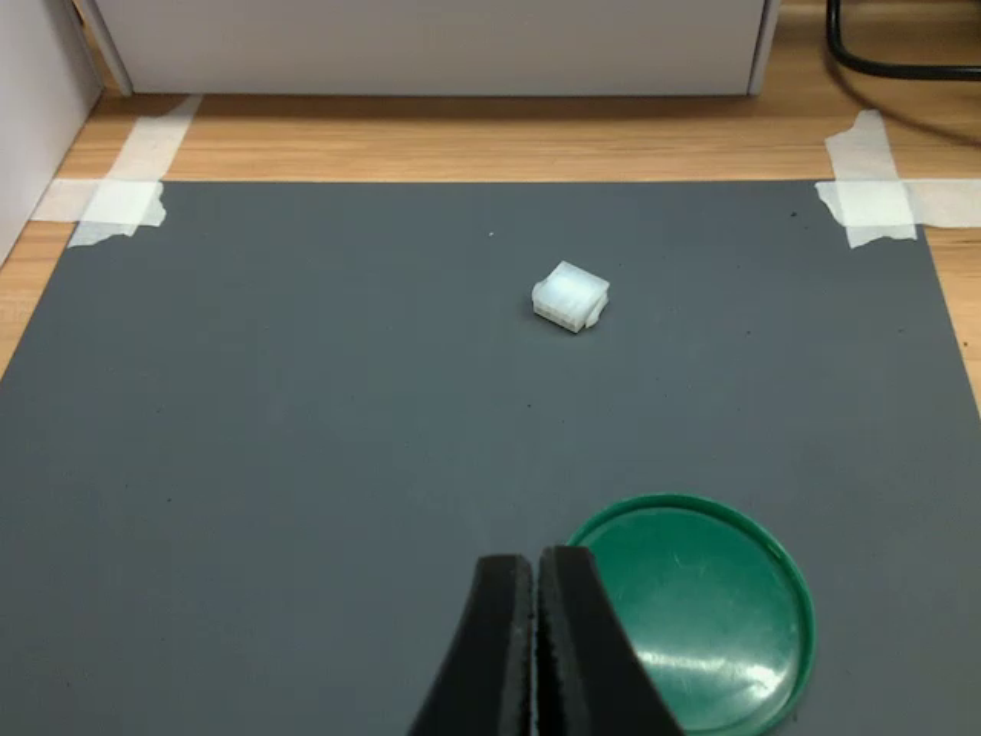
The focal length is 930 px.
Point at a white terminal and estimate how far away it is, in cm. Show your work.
Pixel: (570, 298)
Opposite edges: (541, 281), (600, 312)
Apparent size = √((600 − 541)² + (312 − 281)²) = 67 px
True size ≈ 2.8 cm
Distance = focal length × true size / apparent size = 930 × 2.8 / 67 = 38.9 cm
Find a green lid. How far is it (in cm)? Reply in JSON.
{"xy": [710, 598], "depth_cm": 31.5}
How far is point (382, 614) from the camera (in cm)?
32.2
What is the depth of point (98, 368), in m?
0.397
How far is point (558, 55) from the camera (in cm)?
47.4
